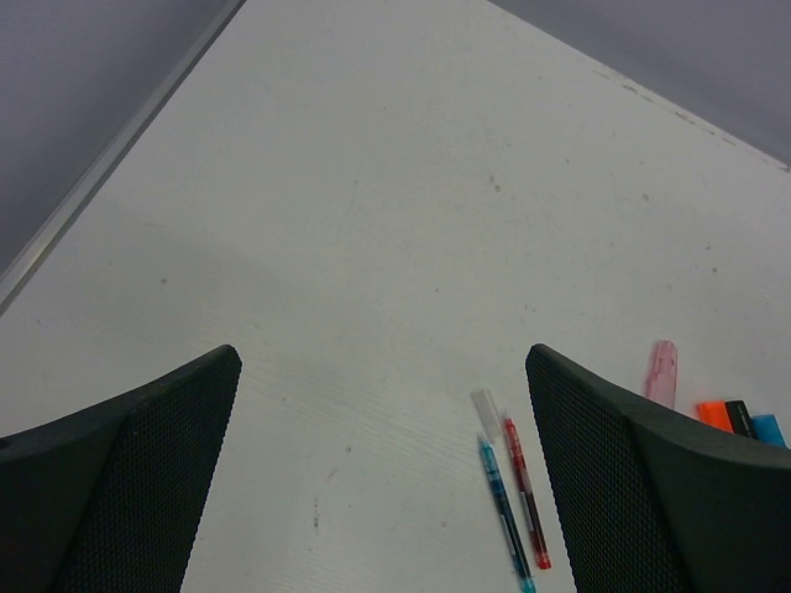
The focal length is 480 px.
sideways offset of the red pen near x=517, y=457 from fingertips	right by 10.2 centimetres
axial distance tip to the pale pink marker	17.7 centimetres
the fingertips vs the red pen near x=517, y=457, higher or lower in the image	higher
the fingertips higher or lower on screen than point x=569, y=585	higher
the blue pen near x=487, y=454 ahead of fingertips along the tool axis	8.5 centimetres
